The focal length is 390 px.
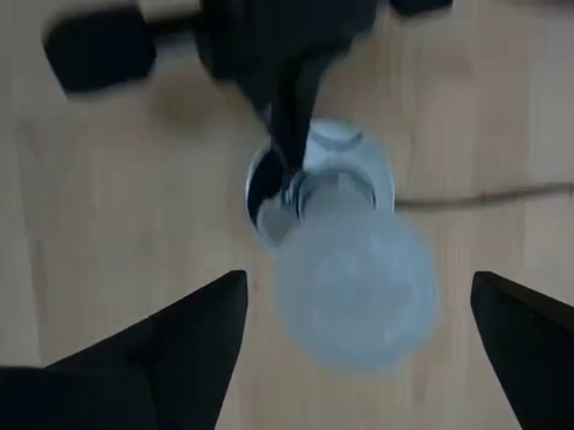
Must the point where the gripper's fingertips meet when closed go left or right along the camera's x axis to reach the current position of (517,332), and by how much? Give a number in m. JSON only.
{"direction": "right", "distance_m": 0.030}

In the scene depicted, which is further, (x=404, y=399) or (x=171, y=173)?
(x=404, y=399)

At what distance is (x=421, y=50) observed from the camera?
0.260 metres

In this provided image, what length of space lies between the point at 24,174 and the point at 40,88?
0.055 meters

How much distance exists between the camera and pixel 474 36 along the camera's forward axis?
259mm

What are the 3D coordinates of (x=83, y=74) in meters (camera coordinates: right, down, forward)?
(-0.084, -0.059, 0.169)

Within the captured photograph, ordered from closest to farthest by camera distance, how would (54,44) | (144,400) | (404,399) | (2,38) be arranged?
(144,400) → (54,44) → (2,38) → (404,399)

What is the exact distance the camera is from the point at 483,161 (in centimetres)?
26.9

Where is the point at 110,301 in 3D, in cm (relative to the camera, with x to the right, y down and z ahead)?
(-11.9, 5.9, 27.3)

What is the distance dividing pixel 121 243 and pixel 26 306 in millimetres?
75

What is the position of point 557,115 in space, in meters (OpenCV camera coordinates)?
(0.199, -0.073, 0.266)

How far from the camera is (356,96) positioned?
262 mm

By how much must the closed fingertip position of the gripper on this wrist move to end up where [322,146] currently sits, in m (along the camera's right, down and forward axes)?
(0.005, -0.066, 0.158)

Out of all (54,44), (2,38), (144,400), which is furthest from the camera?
(2,38)

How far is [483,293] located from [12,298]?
0.292 meters

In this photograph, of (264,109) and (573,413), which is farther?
(264,109)

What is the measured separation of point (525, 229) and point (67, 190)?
321 mm

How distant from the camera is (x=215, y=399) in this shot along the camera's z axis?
0.284 feet

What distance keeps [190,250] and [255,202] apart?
0.054 m

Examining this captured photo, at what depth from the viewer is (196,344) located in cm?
7.6

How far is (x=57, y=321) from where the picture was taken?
27.3 cm

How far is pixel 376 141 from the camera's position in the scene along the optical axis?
26.5cm

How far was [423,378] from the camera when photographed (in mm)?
290

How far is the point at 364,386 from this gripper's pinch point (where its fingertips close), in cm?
21.8

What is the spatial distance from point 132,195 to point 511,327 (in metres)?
0.240

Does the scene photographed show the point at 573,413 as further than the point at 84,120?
No

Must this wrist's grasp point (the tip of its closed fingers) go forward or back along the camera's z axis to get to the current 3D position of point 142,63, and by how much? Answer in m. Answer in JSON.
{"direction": "forward", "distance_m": 0.067}
